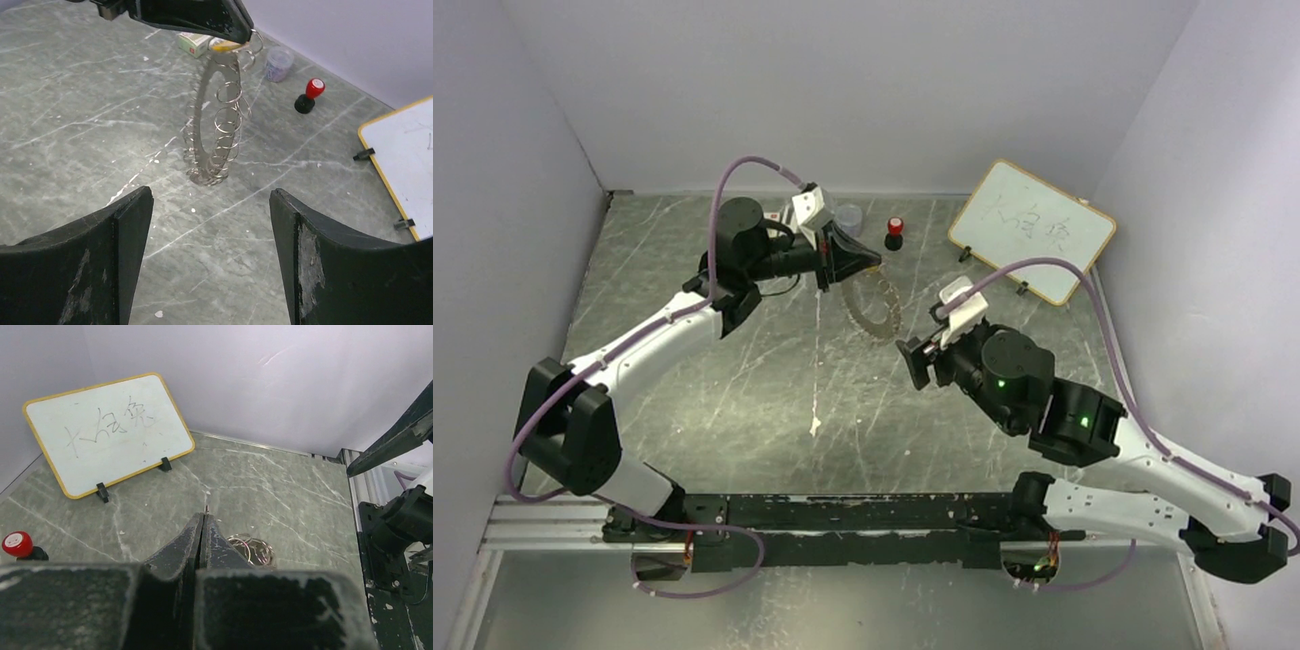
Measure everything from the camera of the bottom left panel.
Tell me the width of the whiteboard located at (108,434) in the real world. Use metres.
0.213 meters

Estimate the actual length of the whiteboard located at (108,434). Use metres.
0.300 meters

